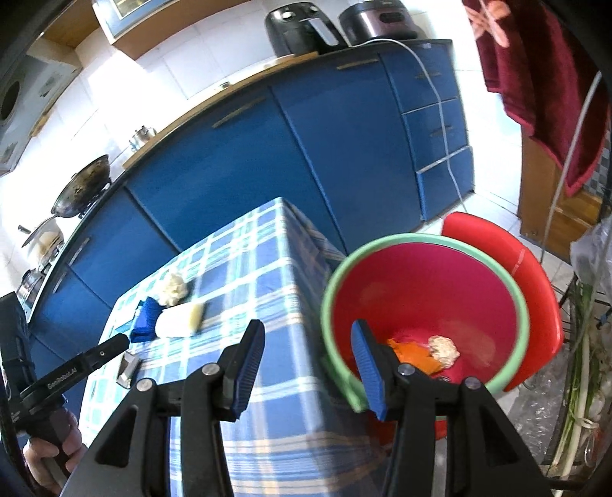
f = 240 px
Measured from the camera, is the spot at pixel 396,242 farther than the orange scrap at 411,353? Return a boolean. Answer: False
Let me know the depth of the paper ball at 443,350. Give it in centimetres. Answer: 36.2 cm.
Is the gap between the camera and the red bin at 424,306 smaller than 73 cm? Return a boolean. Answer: True
